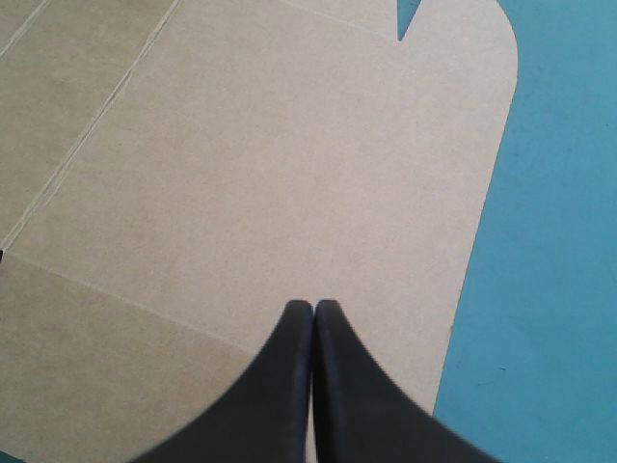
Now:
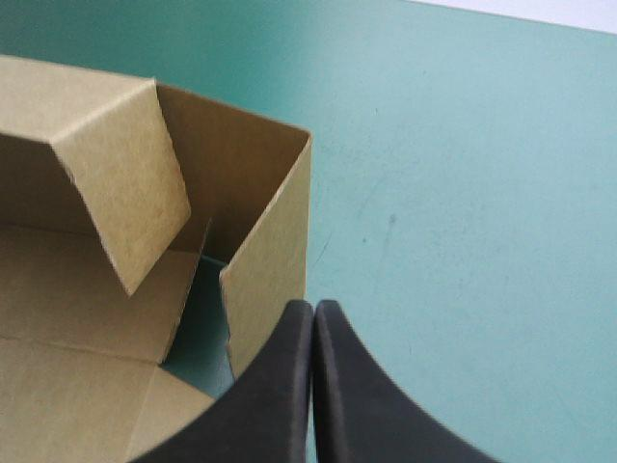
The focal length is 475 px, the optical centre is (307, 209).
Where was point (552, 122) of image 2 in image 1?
out of view
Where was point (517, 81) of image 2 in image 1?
out of view
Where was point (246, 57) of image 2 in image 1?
out of view
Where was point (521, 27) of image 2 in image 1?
out of view
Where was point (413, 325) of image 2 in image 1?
[453, 191]
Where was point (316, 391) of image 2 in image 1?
on the gripper
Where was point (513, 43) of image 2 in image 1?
out of view
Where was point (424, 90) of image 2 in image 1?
out of view
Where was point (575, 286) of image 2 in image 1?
out of view
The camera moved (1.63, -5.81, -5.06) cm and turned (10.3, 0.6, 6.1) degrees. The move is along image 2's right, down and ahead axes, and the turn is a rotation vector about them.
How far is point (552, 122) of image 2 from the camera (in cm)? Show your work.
In image 1: out of view, so can't triangulate
Depth by eye ≈ 53.2 cm
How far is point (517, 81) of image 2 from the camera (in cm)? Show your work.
In image 1: out of view, so can't triangulate
Depth by eye ≈ 56.7 cm
